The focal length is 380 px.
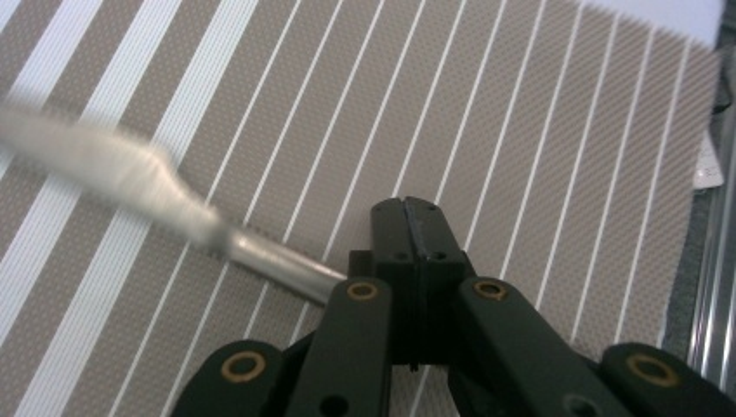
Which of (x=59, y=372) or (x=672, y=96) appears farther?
(x=672, y=96)

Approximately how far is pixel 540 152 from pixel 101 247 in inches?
5.30

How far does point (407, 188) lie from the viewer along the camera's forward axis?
0.115 m

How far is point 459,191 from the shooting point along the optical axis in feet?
0.379

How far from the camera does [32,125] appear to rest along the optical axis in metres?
0.110

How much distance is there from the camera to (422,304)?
0.077 meters

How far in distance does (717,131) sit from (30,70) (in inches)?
8.65

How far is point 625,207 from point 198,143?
13.3 cm

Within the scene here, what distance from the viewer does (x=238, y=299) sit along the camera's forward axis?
10.8cm

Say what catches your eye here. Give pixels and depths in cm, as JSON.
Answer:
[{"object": "knife", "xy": [176, 204], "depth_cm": 11.0}, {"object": "placemat", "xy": [523, 113], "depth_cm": 12.0}]

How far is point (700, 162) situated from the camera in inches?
4.81

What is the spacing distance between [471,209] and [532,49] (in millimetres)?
58

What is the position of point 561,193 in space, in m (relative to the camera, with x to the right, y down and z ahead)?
(0.061, -0.004, 0.117)

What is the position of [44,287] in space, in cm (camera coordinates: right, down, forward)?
(-9.0, 2.2, 10.5)

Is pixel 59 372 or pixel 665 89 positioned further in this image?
pixel 665 89

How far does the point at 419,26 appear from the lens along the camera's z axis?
0.404ft

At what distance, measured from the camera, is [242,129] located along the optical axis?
11.5 centimetres

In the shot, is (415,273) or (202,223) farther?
(202,223)
